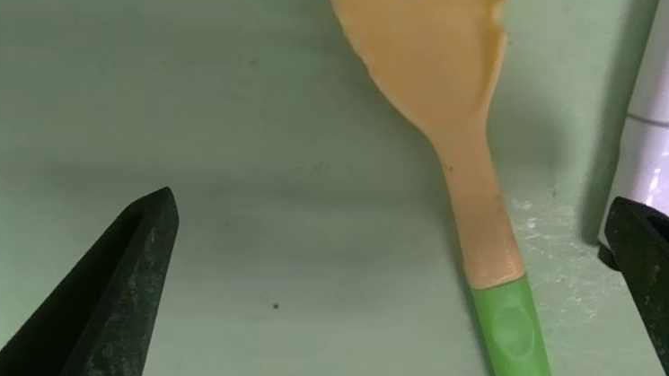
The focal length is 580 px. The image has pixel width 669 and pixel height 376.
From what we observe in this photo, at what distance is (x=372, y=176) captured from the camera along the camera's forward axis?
0.479ft

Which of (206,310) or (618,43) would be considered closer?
(618,43)

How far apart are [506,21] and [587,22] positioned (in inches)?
0.74

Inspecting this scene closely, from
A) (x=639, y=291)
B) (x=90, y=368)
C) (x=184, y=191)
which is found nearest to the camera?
(x=90, y=368)

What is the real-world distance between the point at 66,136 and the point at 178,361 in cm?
6.8

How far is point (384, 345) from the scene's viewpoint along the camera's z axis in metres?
0.159

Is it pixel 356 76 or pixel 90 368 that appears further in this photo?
pixel 356 76

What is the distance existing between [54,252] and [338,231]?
7.6 cm

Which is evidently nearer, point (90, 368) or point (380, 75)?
point (90, 368)

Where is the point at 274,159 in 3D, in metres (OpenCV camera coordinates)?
(-0.015, -0.007, 0.145)

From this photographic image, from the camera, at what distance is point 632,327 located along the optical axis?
6.12 inches

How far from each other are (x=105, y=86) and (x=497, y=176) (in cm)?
9.8

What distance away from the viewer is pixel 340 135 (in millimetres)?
143

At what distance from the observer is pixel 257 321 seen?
0.158 m

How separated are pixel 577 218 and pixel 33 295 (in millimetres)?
147

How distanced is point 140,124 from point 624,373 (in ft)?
0.485

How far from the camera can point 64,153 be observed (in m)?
0.146

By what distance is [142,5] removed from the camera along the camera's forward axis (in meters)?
0.137

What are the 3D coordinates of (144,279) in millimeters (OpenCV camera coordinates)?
(-33, 16, 100)

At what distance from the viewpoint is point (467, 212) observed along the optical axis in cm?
13.6

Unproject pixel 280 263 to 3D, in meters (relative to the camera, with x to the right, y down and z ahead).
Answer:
(-0.014, 0.020, 0.153)

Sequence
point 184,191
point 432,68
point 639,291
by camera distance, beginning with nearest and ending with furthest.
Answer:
point 639,291 → point 432,68 → point 184,191

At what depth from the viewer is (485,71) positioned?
0.128m
